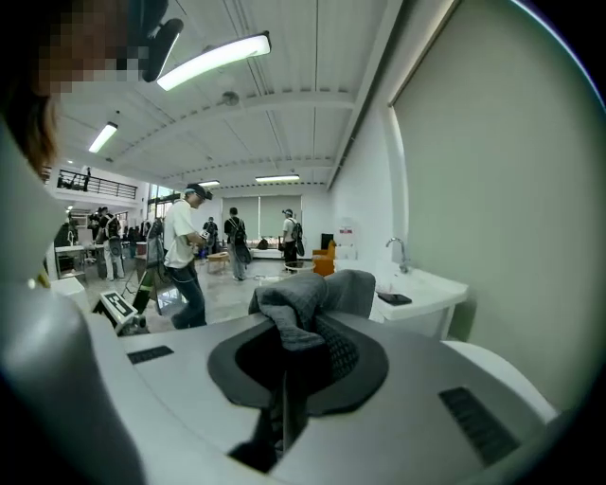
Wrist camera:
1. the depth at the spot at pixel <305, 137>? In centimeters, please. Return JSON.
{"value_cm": 249.5}
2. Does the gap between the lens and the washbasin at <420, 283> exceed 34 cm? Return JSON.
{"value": true}
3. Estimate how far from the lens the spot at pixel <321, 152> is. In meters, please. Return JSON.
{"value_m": 3.022}
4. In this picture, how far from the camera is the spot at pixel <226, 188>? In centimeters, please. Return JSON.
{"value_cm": 461.8}
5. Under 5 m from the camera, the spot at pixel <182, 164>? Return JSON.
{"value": true}
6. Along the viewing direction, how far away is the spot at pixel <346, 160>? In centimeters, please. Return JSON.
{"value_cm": 282.6}
